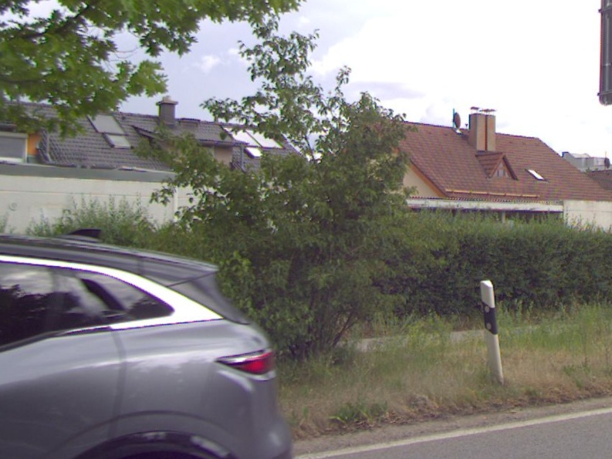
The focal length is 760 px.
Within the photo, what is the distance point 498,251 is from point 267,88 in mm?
8968

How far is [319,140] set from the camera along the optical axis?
801 centimetres

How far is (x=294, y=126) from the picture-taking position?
7.36 meters

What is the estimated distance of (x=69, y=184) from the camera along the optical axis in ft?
42.0

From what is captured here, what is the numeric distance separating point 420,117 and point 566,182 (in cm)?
924

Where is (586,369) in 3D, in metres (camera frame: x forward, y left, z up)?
(7.46, -2.85, -1.37)

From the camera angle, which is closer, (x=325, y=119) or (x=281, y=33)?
(x=281, y=33)

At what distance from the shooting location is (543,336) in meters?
10.8

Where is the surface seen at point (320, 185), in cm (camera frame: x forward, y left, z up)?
(780, -17, 43)

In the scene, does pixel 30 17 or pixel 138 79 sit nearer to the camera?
pixel 30 17

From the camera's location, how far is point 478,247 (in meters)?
15.1

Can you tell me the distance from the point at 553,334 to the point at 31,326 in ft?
29.8

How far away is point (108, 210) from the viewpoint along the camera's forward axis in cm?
1278

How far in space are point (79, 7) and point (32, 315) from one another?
4.17 meters

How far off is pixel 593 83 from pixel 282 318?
40.0 feet

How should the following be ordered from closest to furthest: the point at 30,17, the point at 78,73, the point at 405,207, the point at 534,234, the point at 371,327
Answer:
the point at 371,327 < the point at 78,73 < the point at 30,17 < the point at 405,207 < the point at 534,234

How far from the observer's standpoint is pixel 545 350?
9.15m

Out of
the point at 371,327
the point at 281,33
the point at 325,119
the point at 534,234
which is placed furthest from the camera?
the point at 534,234

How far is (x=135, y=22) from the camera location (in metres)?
6.45

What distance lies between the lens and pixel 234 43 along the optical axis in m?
7.43

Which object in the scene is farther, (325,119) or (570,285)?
(570,285)

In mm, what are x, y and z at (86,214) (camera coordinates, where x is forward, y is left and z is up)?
(12631, 3437, 232)

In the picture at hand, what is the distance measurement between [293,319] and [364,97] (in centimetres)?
592
